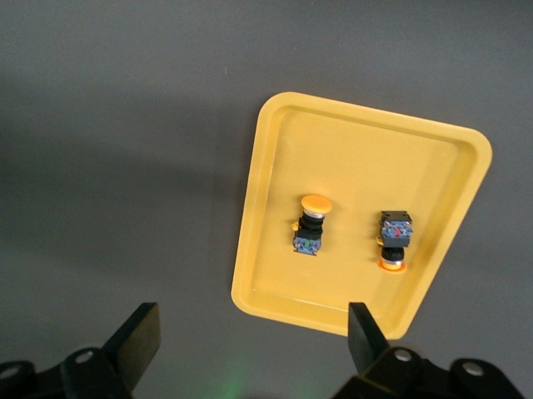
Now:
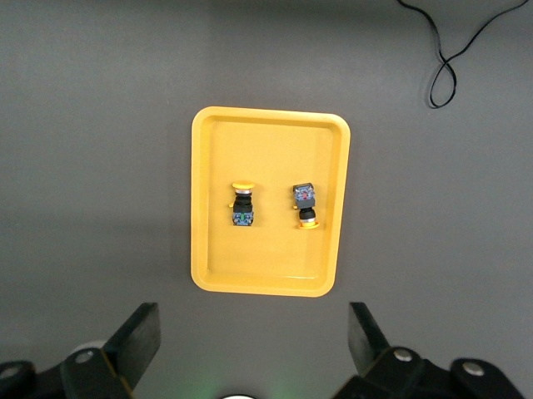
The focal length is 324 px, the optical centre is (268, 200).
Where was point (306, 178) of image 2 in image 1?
[403, 204]
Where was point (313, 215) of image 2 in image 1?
[402, 256]
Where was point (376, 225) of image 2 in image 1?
[480, 275]
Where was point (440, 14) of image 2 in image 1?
out of view
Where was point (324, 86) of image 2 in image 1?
[467, 79]
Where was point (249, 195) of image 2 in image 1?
[321, 220]
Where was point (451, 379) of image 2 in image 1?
on the gripper
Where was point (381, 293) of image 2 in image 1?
[458, 347]
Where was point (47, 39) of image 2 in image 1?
out of view
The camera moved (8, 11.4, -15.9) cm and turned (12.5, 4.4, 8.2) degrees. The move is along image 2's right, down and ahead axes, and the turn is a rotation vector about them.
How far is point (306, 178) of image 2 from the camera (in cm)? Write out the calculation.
Match in image 1: (403, 204)
Lens distortion: small
Without the rotation = (403, 204) rotated by (-12.5, -4.4, -8.2) degrees = (381, 257)
Disparity in y = 257 − 178 = 79 px
Pixels from centre = 257 − 200 = 57 px
Depth = (focal length × move down − pixels from centre × move ahead) / disparity = (324 × 11.4 − 57 × (-15.9)) / 79 = (3693.6 − (-906.3)) / 79 = 4599.9 / 79 = 58.2 cm
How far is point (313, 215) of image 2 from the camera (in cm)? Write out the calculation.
Match in image 1: (402, 256)
Lens distortion: small
Without the rotation = (402, 256) rotated by (-12.5, -4.4, -8.2) degrees = (392, 311)
Disparity in y = 311 − 215 = 96 px
Pixels from centre = 311 − 200 = 111 px
Depth = (focal length × move down − pixels from centre × move ahead) / disparity = (324 × 11.4 − 111 × (-15.9)) / 96 = (3693.6 − (-1764.9)) / 96 = 5458.5 / 96 = 56.9 cm
